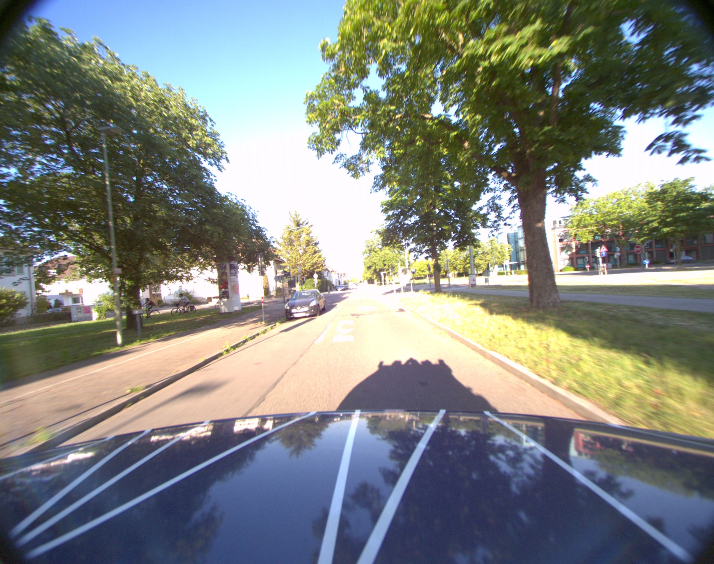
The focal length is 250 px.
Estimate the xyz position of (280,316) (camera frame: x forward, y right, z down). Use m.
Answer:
(15.33, -4.78, 1.90)

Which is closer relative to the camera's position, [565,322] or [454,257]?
[565,322]

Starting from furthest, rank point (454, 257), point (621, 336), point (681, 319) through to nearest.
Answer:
point (454, 257) → point (681, 319) → point (621, 336)

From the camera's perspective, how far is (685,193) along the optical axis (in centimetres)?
2277

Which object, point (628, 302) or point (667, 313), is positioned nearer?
point (667, 313)

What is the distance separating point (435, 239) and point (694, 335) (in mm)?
13652

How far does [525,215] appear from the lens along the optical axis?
7.62m

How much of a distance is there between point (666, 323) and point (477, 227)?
1446 centimetres

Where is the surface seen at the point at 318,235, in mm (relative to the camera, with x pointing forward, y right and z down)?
(49723, -7945, -9821)

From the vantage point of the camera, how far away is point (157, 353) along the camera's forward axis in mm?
7512

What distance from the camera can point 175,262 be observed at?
66.0 feet

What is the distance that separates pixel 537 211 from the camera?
24.0ft

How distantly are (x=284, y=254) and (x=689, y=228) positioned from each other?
173 ft

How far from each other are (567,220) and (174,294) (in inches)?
3517

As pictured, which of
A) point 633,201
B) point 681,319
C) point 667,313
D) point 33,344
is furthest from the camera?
point 633,201

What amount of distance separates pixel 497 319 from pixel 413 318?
12.7ft

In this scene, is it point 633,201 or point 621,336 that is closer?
point 621,336

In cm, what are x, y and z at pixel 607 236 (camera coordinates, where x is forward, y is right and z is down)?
(5398, 5371, -1027)

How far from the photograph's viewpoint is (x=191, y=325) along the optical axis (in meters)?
13.3

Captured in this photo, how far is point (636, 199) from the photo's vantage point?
162 feet

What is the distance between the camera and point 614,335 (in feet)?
16.4

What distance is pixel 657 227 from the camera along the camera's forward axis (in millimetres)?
25465

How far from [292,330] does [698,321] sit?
11.1m
